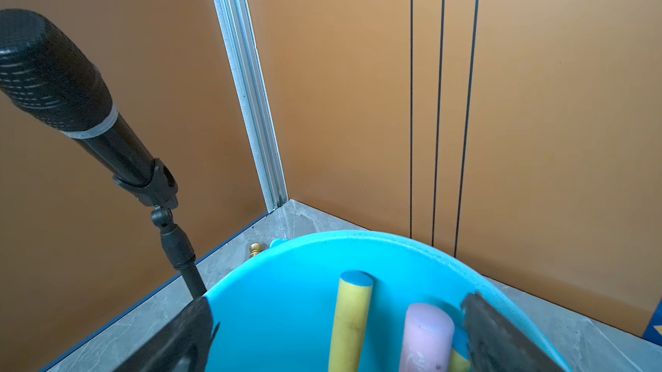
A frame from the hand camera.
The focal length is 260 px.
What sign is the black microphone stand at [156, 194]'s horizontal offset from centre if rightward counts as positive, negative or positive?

Negative

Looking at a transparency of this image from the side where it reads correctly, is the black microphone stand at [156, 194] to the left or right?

Left

